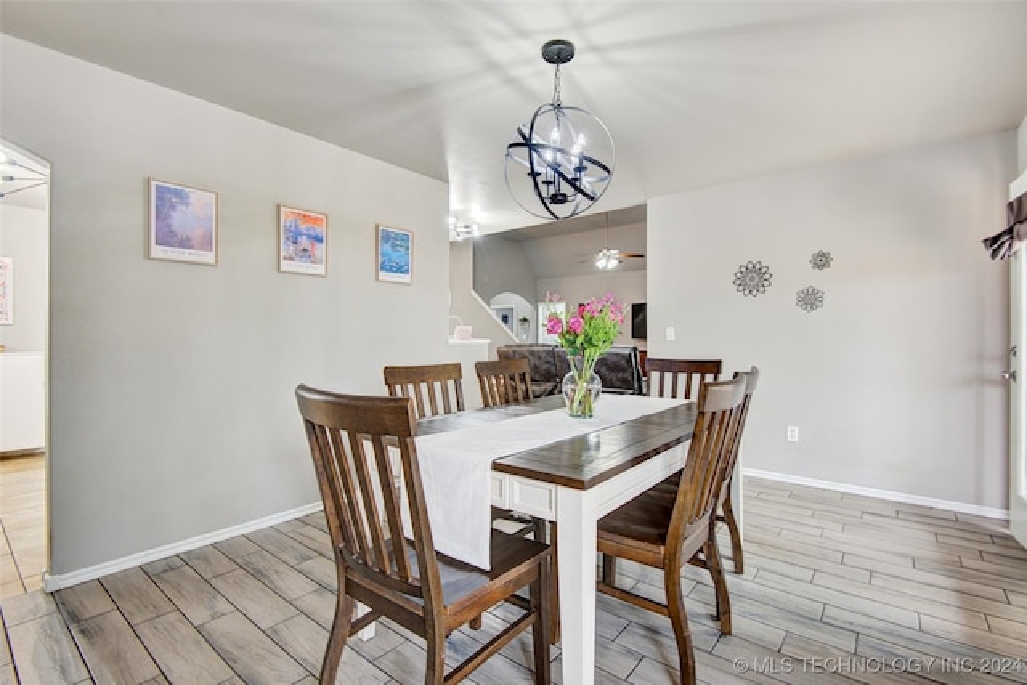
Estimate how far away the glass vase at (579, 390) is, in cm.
209.8
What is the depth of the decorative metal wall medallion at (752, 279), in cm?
387.1
